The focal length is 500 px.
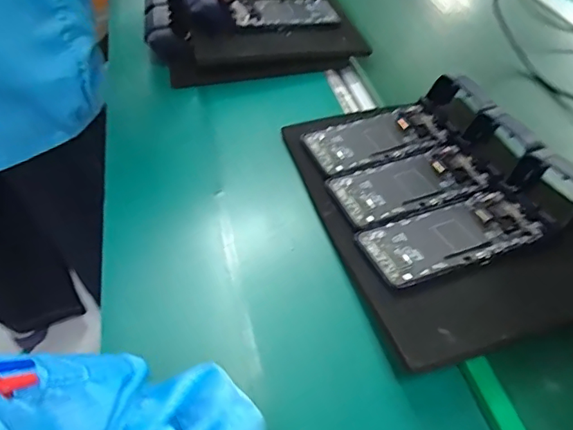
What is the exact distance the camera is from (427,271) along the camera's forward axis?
1.368ft

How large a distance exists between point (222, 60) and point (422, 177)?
34.0cm

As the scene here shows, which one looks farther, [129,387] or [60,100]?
[60,100]

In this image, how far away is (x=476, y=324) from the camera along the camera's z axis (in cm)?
37.3

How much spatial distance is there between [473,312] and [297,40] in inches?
19.46

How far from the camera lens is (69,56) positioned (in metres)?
0.652

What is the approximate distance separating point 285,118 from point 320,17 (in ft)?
0.611

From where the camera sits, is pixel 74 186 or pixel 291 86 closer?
pixel 291 86

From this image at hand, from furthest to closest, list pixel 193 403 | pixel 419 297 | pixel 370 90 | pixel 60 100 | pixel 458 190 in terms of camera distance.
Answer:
1. pixel 370 90
2. pixel 60 100
3. pixel 458 190
4. pixel 419 297
5. pixel 193 403

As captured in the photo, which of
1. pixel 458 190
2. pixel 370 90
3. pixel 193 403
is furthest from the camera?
pixel 370 90

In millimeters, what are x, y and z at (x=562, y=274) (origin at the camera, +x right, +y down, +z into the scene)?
(231, 50, 407)

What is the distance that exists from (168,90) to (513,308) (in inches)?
20.48

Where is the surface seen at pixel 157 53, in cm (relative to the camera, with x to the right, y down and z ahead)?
(-17.6, -22.2, 68.7)

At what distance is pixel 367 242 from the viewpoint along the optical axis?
1.485 ft

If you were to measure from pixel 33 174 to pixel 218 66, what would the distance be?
32.7 cm

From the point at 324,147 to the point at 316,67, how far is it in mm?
207

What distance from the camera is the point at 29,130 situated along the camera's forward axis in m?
0.654

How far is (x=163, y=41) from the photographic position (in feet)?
2.262

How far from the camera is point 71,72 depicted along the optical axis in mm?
650

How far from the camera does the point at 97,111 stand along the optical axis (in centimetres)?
71.4

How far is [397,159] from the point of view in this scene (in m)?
0.549

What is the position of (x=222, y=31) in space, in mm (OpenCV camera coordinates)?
(-90, -263, 711)

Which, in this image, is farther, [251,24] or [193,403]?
[251,24]
